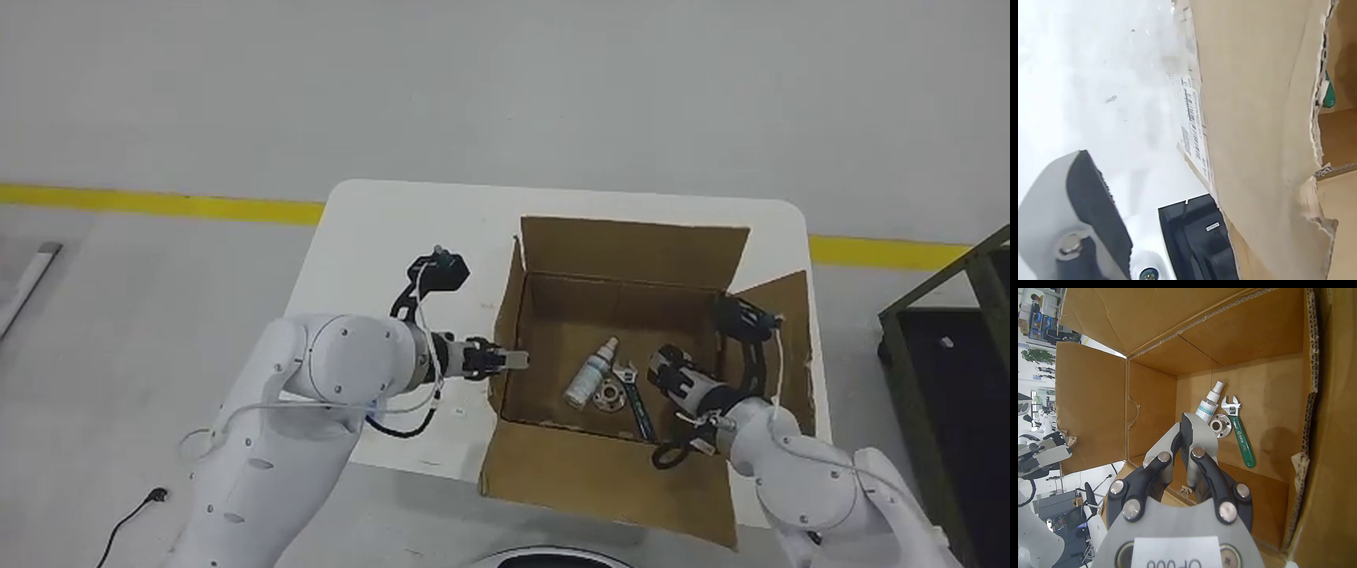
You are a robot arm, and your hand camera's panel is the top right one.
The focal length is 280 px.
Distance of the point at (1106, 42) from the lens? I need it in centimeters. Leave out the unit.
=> 31.5
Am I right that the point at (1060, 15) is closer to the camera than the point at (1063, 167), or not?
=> no
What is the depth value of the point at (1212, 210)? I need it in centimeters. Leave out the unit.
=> 85.6
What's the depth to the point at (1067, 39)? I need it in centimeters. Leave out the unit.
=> 30.7
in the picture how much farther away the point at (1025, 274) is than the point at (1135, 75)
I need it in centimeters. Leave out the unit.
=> 64.1
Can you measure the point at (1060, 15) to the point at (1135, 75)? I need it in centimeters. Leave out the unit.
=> 8.7
